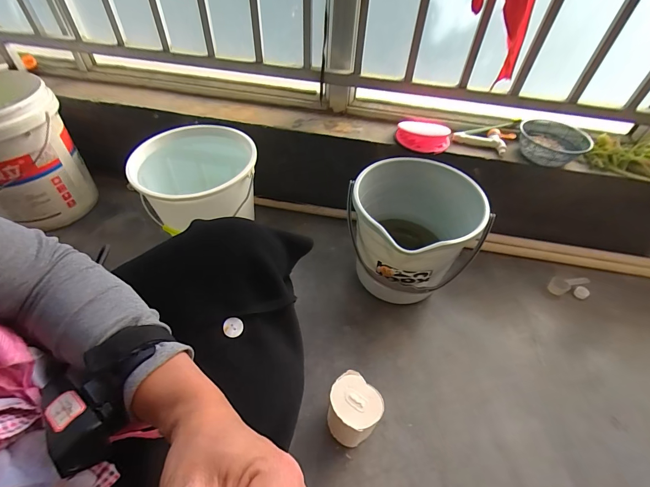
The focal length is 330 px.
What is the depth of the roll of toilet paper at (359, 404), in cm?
61.2
